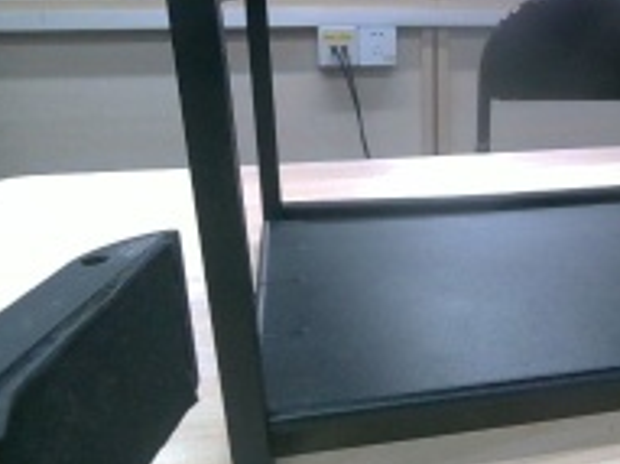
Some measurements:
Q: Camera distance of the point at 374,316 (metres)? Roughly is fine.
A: 0.33
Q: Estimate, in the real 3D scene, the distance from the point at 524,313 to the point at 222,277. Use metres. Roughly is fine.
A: 0.16
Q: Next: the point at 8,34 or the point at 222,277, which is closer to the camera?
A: point at 222,277
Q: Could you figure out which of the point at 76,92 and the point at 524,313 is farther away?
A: point at 76,92
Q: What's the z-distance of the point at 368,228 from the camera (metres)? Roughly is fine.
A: 0.44
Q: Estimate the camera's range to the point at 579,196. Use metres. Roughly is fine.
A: 0.46
